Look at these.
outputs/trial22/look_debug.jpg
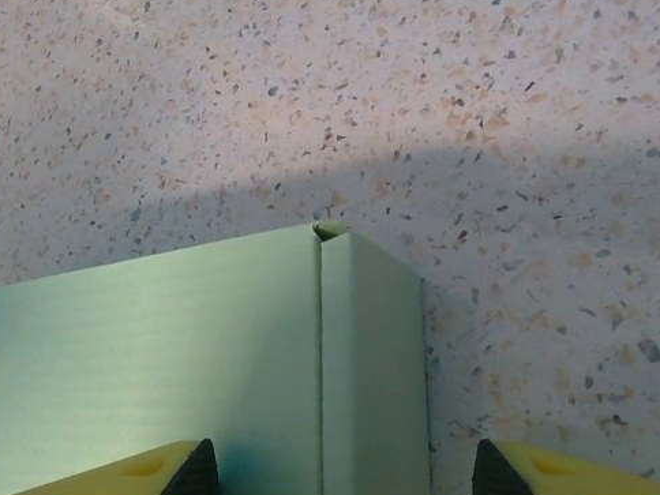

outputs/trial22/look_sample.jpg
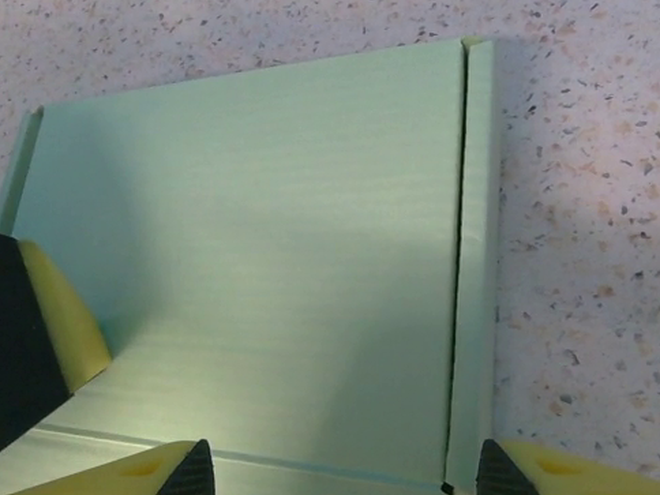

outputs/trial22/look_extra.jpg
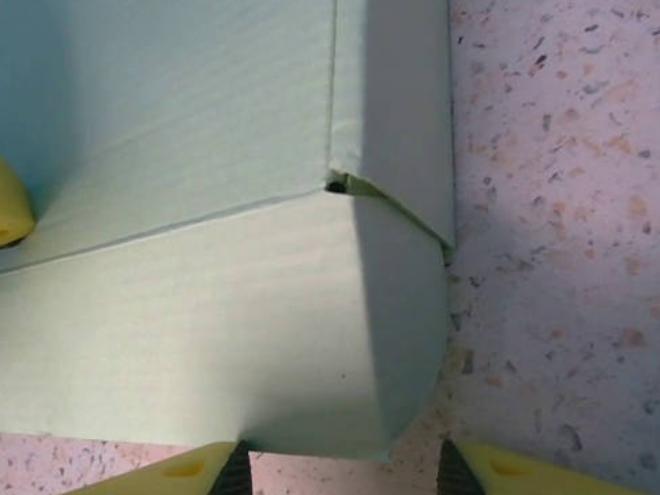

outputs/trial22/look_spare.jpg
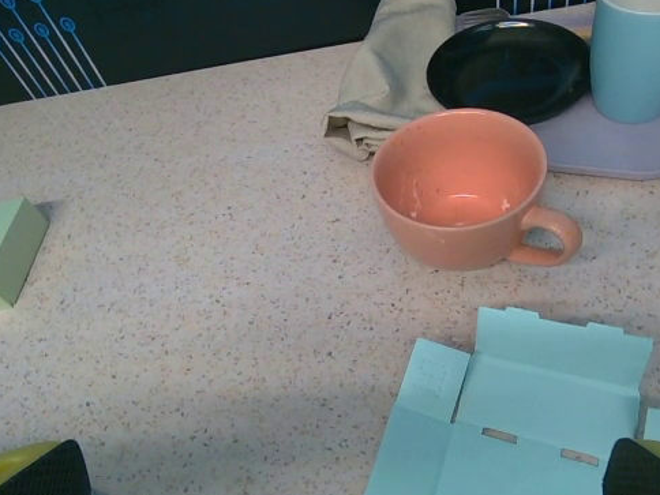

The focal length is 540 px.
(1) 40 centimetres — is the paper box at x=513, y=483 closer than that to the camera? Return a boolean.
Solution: True
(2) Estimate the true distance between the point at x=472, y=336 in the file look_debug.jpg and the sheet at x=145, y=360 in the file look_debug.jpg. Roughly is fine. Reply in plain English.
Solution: Best guess: 7 centimetres.
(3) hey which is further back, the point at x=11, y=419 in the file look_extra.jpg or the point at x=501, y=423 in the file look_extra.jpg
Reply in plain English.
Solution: The more distant is the point at x=11, y=419 in the file look_extra.jpg.
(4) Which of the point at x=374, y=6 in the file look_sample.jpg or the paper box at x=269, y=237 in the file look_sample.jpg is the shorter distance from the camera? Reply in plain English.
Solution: The paper box at x=269, y=237 in the file look_sample.jpg is closer.
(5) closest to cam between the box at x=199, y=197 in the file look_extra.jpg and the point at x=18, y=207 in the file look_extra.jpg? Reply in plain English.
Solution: Should be the box at x=199, y=197 in the file look_extra.jpg.
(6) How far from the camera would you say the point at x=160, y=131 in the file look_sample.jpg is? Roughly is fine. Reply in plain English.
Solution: That's 16 centimetres.
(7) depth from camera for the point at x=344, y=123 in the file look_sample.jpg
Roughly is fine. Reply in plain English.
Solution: I'd say 14 centimetres.
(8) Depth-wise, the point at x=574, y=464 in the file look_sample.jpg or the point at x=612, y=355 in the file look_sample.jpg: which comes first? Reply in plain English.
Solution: The point at x=574, y=464 in the file look_sample.jpg is nearer the lens.
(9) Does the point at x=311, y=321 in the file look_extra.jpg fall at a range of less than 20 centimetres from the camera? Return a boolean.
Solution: True
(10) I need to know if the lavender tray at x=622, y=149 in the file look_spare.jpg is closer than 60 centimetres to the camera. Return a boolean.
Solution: True
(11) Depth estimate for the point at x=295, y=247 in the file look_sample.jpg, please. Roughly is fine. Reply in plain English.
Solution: 13 centimetres or so.
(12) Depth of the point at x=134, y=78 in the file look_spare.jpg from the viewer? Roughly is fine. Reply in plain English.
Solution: Estimated at 70 centimetres.
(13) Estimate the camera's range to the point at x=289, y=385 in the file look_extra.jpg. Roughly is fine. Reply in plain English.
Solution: 8 centimetres or so.
